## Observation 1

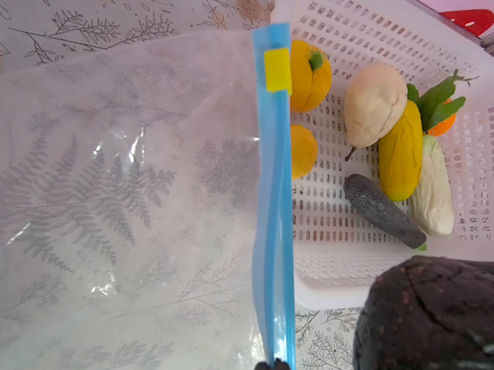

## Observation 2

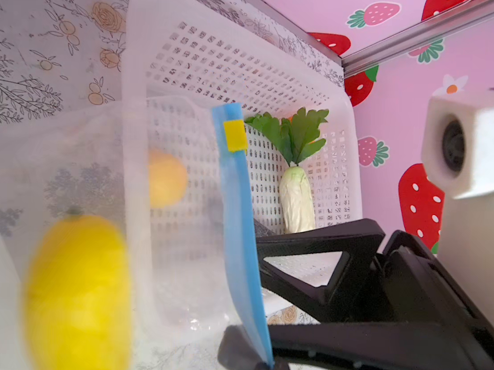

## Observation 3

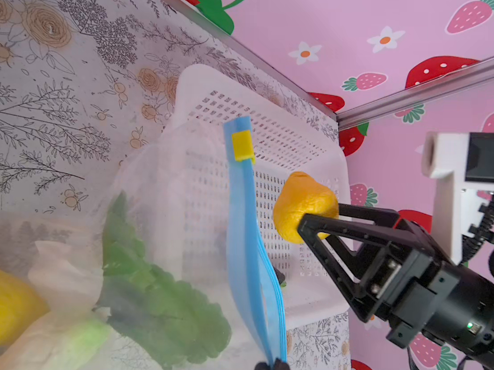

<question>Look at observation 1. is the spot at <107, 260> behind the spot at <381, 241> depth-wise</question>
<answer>nope</answer>
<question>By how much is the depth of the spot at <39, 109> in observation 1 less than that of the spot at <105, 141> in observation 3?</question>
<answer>0.097 meters</answer>
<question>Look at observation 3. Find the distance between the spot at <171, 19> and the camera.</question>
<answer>0.443 meters</answer>
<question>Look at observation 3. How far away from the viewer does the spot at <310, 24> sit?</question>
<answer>0.525 meters</answer>
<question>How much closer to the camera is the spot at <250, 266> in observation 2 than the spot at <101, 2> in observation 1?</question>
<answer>0.190 meters</answer>
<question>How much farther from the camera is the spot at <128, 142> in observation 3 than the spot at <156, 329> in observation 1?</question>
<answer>0.110 meters</answer>
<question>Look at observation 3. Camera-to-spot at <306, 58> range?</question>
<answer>0.606 meters</answer>
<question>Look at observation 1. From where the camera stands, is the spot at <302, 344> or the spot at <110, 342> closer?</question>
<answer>the spot at <110, 342></answer>
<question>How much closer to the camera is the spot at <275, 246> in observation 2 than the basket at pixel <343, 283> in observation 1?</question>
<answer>0.071 meters</answer>
